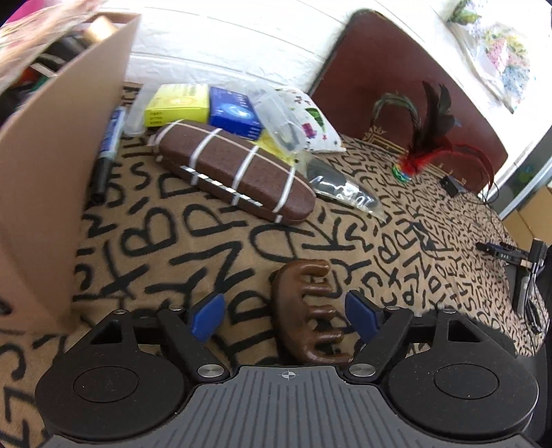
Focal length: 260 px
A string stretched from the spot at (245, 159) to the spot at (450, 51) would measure 53.8 centimeters.
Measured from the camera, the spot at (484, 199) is 81.9 centimeters away.
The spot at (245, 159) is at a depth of 20.4 centimeters.
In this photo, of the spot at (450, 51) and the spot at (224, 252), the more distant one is the spot at (450, 51).
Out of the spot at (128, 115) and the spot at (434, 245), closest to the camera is the spot at (128, 115).
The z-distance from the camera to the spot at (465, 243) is 43.7 centimeters.
